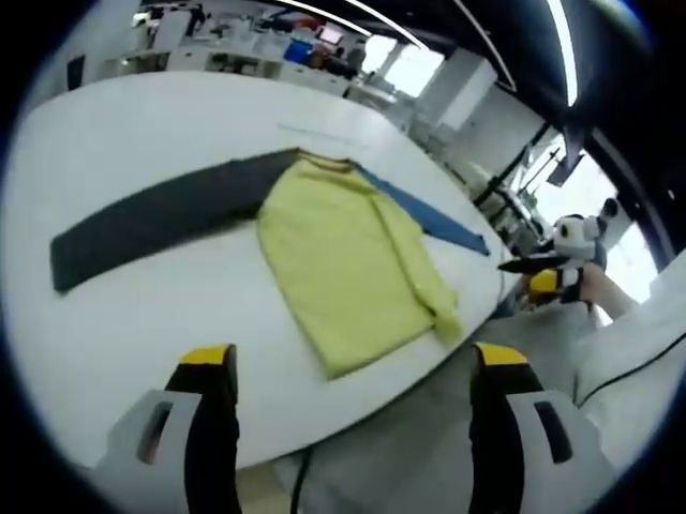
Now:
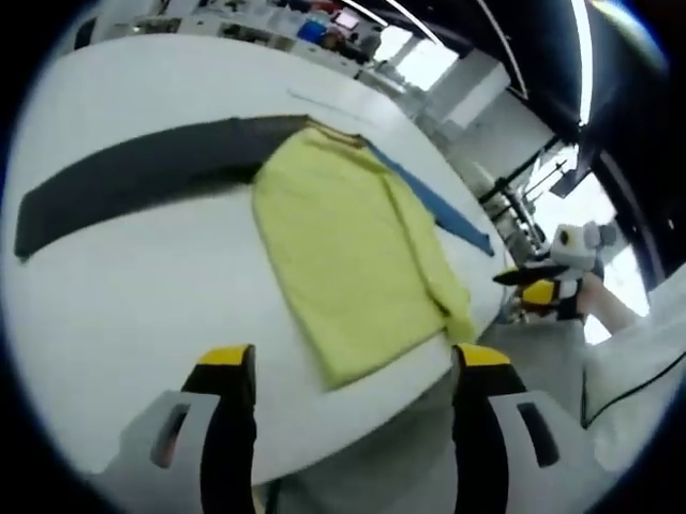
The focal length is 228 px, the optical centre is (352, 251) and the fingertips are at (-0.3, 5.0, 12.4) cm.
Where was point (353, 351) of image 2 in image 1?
[348, 347]
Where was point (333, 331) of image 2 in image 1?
[330, 333]
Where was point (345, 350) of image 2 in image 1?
[342, 347]
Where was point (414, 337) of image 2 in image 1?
[404, 335]
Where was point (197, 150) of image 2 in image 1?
[207, 194]
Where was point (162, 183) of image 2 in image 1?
[181, 226]
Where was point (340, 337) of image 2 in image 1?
[336, 338]
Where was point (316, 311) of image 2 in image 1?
[317, 319]
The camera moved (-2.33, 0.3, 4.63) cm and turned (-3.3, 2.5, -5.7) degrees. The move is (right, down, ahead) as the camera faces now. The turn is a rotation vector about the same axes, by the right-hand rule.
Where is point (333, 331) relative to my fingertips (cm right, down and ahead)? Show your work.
Same point in image 1: (330, 333)
Lens distortion: too large to triangulate
Depth: about 17.0 cm
Right of the camera: about -1.5 cm
Down from the camera: about 6.3 cm
From the fingertips = (right, down, depth) - fingertips = (-1.5, 6.3, 17.0) - (-0.3, 5.0, 12.4) = (-1.2, 1.3, 4.6) cm
Between the fingers? no
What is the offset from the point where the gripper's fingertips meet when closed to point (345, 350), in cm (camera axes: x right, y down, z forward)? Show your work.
Same point in image 1: (342, 347)
Lens distortion: too large to triangulate
Depth: about 16.6 cm
Right of the camera: about -0.5 cm
Down from the camera: about 7.7 cm
From the fingertips = (right, down, depth) - fingertips = (-0.5, 7.7, 16.6) - (-0.3, 5.0, 12.4) = (-0.2, 2.7, 4.2) cm
Between the fingers? no
